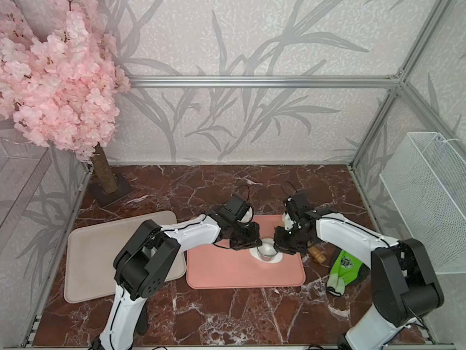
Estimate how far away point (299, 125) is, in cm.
113.2
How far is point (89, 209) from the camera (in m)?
1.089
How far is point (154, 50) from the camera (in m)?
0.904
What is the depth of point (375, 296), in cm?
50.7
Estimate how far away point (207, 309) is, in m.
0.850
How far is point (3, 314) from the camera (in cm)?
78.9
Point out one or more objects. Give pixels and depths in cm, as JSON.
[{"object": "white wire mesh basket", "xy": [463, 229], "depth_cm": 60.9}, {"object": "pink cherry blossom tree", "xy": [62, 87], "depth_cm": 70.0}]
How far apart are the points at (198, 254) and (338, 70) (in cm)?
78.3
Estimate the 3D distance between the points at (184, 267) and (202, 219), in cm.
29.4
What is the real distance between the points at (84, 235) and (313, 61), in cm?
98.7
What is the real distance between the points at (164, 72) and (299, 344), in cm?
93.5
